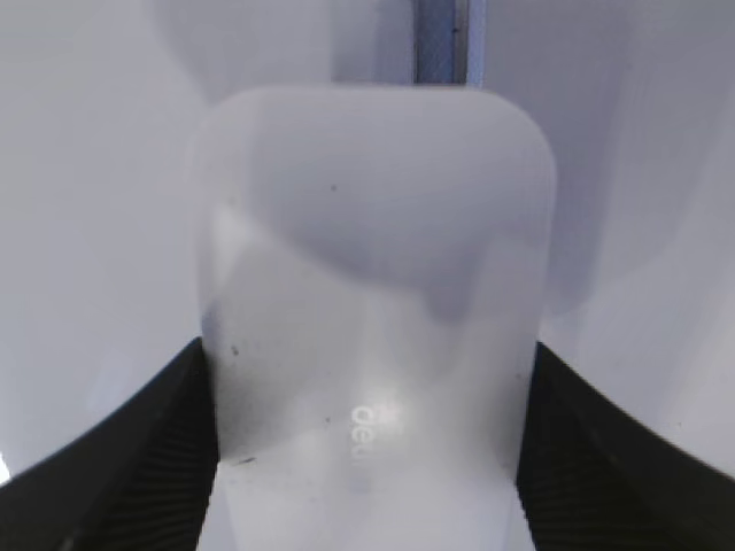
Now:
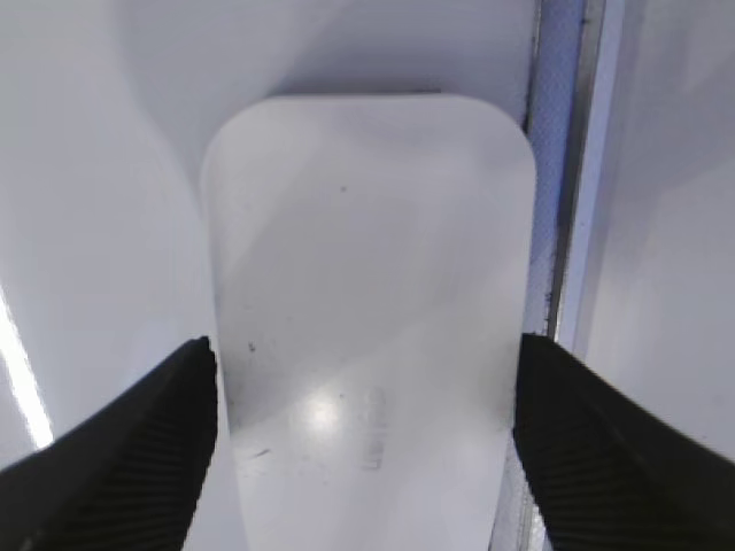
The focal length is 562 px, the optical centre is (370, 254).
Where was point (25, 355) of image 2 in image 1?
out of view
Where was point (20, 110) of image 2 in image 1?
out of view
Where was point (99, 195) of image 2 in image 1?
[49, 190]
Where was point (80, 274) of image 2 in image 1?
[33, 264]
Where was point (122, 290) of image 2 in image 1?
[71, 278]
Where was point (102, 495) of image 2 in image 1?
on the gripper
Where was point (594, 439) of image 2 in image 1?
on the gripper
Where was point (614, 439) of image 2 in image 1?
on the gripper
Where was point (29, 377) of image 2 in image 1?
out of view
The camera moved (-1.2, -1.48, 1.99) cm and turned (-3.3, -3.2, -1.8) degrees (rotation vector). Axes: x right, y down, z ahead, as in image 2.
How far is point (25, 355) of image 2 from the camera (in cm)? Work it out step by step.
In image 1: out of view, so can't triangulate
Estimated depth ≈ 15.9 cm
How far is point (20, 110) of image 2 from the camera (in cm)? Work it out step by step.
In image 1: out of view, so can't triangulate
Estimated depth ≈ 12.9 cm
